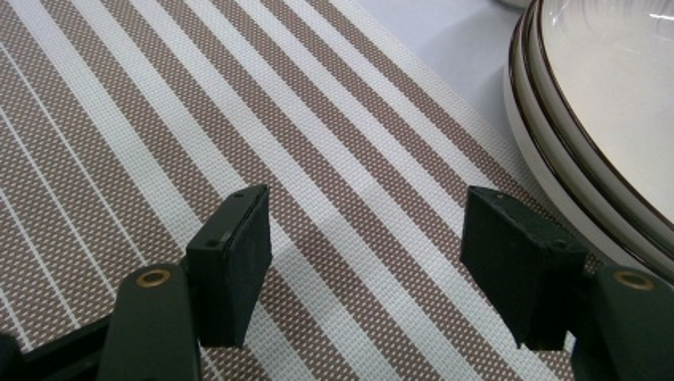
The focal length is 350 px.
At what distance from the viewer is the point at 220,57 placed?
16.5 centimetres

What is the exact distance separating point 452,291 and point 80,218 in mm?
141

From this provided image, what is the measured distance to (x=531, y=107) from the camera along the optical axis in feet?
0.436

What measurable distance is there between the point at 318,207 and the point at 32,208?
0.103 metres

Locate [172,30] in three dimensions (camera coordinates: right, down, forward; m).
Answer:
(-0.080, -0.078, 0.167)

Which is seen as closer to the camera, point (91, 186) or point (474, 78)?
point (91, 186)

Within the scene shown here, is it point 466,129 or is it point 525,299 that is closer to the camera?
point 525,299

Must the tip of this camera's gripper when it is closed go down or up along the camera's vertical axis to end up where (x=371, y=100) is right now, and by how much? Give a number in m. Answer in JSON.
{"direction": "up", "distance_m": 0.051}

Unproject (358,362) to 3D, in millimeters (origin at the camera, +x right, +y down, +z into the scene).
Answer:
(7, 59, 118)

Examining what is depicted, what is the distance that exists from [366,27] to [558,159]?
4.78 inches

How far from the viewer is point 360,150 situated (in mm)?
155

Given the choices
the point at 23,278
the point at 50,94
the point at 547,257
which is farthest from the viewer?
the point at 50,94

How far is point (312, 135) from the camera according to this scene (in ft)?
0.507

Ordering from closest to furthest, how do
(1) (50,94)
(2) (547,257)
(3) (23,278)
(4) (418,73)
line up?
(2) (547,257) < (3) (23,278) < (1) (50,94) < (4) (418,73)

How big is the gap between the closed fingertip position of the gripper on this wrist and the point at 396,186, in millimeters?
42

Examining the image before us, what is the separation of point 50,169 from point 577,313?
17.0 centimetres

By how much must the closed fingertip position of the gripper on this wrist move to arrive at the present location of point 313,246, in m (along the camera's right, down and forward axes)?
(-0.018, 0.014, 0.020)

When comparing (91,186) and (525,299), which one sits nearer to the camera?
(525,299)

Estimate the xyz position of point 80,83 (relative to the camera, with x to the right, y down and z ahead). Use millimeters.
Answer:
(-110, -46, 146)

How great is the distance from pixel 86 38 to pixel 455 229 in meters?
0.187

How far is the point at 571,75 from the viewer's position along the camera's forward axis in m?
0.172

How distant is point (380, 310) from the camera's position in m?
0.127

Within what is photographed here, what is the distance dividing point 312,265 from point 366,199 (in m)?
0.036

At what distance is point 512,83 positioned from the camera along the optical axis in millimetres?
145

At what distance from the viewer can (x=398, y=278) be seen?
0.133 metres

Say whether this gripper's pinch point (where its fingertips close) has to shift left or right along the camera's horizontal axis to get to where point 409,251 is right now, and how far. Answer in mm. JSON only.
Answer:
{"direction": "right", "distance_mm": 19}

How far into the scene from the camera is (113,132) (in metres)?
0.140
